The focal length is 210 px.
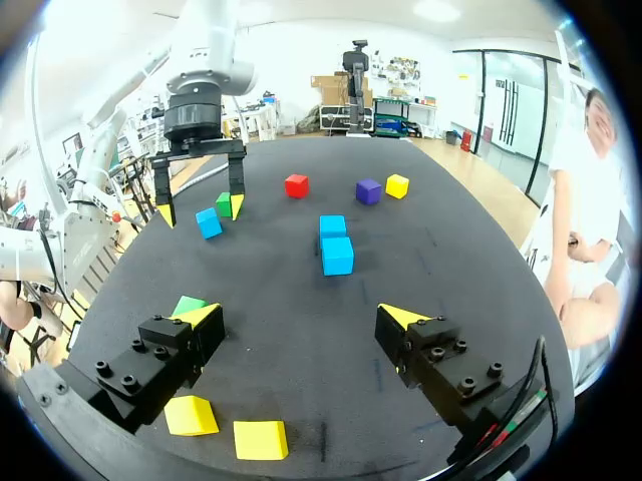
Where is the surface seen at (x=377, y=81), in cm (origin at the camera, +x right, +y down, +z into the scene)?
(147.4, -315.3, 340.5)

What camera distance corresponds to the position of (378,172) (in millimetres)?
434

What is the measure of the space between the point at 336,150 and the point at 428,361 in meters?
0.573

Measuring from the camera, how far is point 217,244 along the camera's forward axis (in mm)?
278

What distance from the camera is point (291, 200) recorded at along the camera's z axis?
0.355m

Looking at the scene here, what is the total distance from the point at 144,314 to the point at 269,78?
14.242 feet

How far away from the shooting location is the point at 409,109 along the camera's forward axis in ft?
11.993

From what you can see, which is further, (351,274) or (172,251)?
(172,251)

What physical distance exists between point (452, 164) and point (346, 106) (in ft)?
6.853

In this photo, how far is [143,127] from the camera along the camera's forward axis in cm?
282.8

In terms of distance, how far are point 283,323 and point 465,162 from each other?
12.773ft

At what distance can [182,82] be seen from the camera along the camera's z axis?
7.32 inches

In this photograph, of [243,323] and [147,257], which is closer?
[243,323]

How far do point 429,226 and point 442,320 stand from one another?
0.255 m

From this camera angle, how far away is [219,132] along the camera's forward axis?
217mm

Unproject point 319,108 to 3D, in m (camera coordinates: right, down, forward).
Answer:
(0.235, -2.305, 3.448)

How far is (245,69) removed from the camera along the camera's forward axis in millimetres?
233

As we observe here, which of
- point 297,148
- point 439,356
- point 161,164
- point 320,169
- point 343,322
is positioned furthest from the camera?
point 297,148

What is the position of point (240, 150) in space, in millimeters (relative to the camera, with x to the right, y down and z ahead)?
(-87, -108, 254)

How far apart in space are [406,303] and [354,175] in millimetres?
299

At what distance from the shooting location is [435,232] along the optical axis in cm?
27.0

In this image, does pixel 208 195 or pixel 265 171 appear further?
pixel 265 171

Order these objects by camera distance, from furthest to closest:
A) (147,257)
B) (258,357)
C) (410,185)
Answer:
(410,185)
(147,257)
(258,357)
